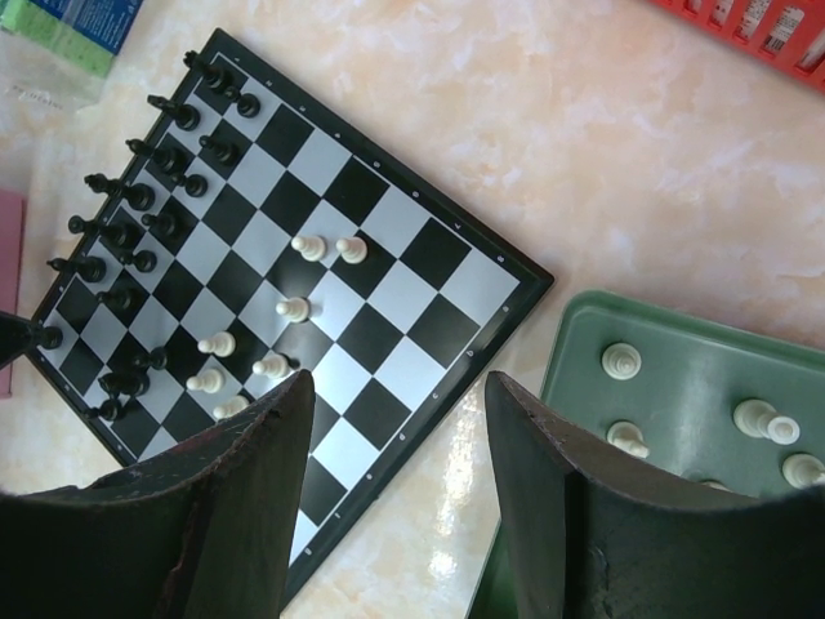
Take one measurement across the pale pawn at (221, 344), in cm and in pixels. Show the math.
Actual span ≈ 2.3 cm
Endpoints: (199, 344), (235, 344)
Apparent span = 235 − 199 = 36 px
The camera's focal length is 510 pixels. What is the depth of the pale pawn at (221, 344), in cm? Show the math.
Distance from the camera = focal length × actual span / apparent span = 510 × 2.3 / 36 = 32.6 cm
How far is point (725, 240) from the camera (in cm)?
26.5
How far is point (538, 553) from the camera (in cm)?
9.1
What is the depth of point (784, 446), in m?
0.25
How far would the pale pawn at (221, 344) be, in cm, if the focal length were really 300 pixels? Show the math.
Distance from the camera = focal length × actual span / apparent span = 300 × 2.3 / 36 = 19.2 cm
